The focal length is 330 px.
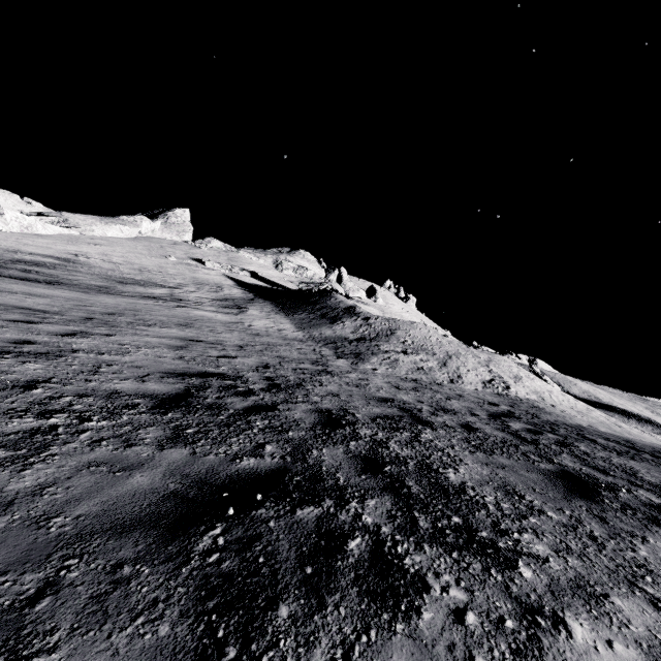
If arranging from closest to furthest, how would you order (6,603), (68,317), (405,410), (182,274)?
(6,603) → (405,410) → (68,317) → (182,274)

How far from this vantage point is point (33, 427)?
9.54 ft

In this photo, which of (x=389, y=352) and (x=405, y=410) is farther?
(x=389, y=352)

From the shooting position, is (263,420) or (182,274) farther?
(182,274)

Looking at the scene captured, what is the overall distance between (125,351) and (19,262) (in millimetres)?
16470

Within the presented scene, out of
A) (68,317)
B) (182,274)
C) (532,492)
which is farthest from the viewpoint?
(182,274)

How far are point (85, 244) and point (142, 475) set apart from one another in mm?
33027

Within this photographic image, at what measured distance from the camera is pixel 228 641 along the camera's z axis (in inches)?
50.6

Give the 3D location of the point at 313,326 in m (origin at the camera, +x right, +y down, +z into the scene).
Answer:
(-1.03, -0.22, 19.97)

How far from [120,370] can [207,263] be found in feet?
111

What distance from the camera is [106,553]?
1634 mm

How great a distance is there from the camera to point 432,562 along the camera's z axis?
1.95 meters

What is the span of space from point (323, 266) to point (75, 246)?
125 ft

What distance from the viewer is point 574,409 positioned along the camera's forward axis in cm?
1734

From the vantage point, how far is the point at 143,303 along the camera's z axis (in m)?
15.0

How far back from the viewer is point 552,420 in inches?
420

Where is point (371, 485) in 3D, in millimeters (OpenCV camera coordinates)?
(349, 1329, 2826)

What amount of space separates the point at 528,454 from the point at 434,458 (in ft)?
7.28

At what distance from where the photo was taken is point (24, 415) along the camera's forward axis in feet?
10.0

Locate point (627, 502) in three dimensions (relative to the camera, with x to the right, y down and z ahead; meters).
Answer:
(3.34, 1.93, 3.71)

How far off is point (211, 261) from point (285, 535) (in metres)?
38.1

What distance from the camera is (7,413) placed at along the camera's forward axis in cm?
303

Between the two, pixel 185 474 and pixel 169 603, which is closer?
pixel 169 603
